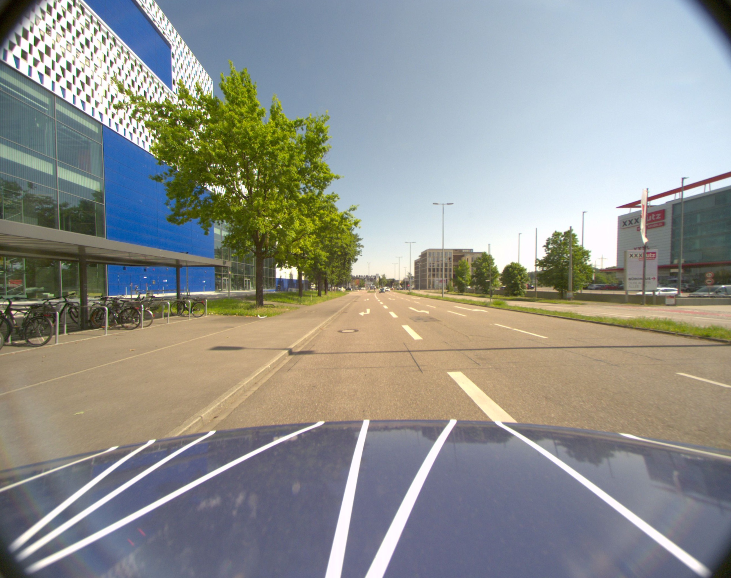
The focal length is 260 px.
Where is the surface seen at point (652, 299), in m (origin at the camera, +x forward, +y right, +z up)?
(27.14, 30.19, -0.77)

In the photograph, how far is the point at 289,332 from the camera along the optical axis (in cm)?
964

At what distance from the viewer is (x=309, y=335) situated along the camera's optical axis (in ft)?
29.8

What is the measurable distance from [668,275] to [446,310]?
89.8 metres

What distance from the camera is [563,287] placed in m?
36.0

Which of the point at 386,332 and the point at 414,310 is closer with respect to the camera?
the point at 386,332

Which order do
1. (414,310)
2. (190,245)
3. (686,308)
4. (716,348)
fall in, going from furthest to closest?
(190,245) → (686,308) → (414,310) → (716,348)

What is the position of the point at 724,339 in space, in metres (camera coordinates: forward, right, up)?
(6.39, 8.89, -1.19)

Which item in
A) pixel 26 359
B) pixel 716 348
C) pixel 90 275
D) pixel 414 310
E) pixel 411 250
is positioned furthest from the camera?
pixel 411 250

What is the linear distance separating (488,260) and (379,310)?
52.4 meters

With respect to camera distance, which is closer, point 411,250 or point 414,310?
point 414,310

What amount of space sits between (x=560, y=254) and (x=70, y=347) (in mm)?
45687

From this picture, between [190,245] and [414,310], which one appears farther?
[190,245]

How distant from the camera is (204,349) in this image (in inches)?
267

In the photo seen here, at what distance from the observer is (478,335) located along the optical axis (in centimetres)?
843

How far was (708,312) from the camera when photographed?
62.0 feet

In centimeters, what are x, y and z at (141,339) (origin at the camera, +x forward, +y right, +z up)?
(780, -686, -143)

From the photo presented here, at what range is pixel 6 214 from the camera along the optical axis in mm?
24423

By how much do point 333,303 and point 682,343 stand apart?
936 inches

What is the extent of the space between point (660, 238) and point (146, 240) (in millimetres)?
121064

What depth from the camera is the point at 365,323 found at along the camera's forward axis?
12664mm

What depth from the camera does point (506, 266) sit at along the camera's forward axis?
2012 inches

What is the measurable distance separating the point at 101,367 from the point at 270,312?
10.8 meters
